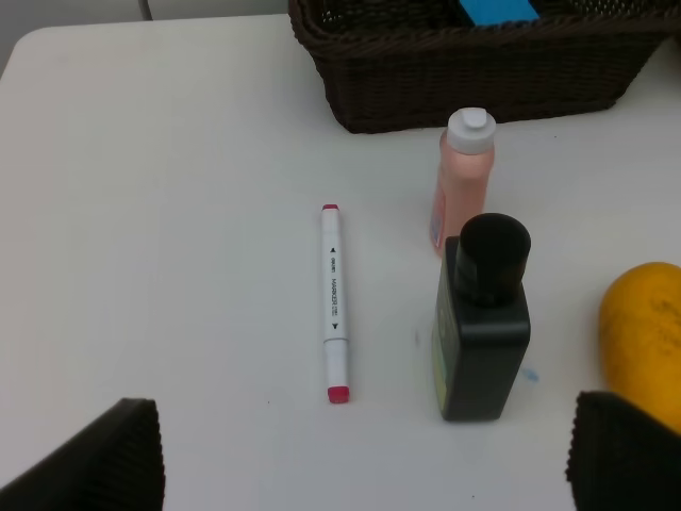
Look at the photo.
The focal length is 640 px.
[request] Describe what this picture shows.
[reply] A robot's gripper is over a white table holding a red-and-white marker, a pink bottle with a white lid, a dark bottle with a black cap, a yellow-orange fruit-like object and a dark woven basket.
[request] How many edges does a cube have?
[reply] Twelve edges
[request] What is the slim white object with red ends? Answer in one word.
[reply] Marker
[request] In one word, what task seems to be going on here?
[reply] Grasping
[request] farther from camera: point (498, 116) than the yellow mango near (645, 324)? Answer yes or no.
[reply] yes
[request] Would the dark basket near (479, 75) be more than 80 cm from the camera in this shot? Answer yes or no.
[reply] no
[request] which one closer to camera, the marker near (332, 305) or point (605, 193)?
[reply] the marker near (332, 305)
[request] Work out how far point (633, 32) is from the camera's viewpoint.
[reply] 45.2 cm
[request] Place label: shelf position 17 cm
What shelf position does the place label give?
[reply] The label gives a shelf position of 17 cm.
